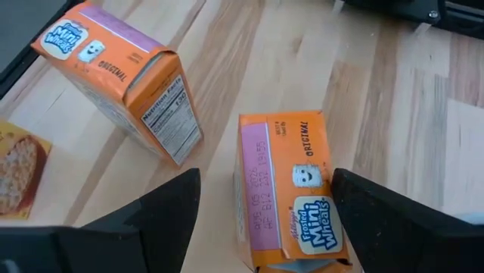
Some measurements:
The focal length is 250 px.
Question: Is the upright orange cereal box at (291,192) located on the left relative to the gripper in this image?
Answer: no

